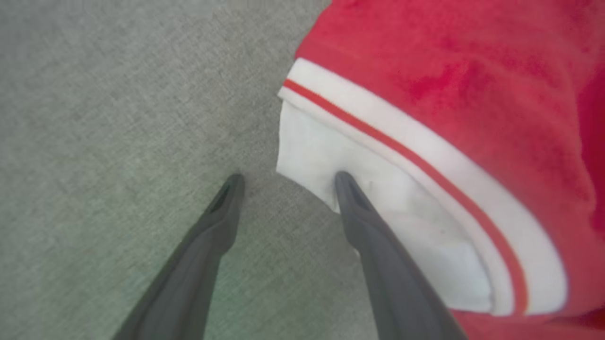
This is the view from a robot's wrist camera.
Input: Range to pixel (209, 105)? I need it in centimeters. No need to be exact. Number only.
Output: 10
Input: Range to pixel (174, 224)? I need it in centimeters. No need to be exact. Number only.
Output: 10
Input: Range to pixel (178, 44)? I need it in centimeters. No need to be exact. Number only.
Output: 10
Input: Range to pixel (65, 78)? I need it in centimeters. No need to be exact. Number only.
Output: 9
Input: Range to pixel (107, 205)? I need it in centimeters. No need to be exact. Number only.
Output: 9
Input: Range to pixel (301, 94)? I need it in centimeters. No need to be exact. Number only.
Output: 10
